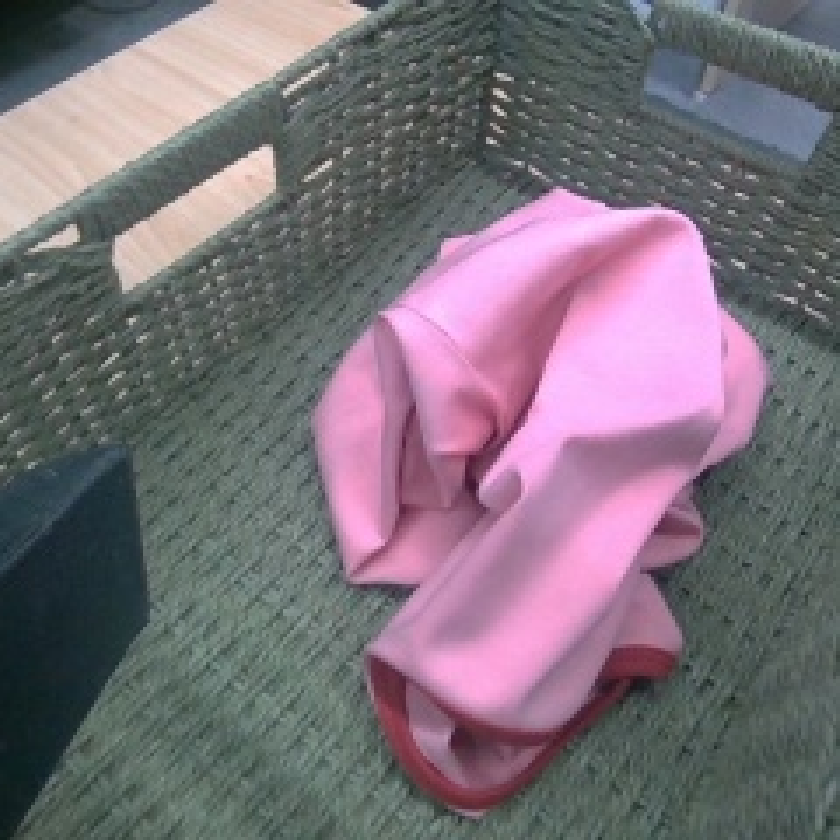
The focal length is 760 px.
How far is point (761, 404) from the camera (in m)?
0.30
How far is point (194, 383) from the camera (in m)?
0.34
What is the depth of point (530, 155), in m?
0.41
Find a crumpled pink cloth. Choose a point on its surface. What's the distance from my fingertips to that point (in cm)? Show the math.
Where the fingertips would meet: at (492, 463), depth ≈ 11.2 cm
Crumpled pink cloth: at (551, 456), depth ≈ 21.1 cm
Forward = object depth - fingertip depth = 21.1 - 11.2 = 9.9 cm
Right of the fingertips ≈ 2.4 cm
Down from the fingertips ≈ 0.4 cm
Straight-line distance = √(forward² + right² + down²) = √(9.9² + 2.4² + 0.4²) = 10.2 cm
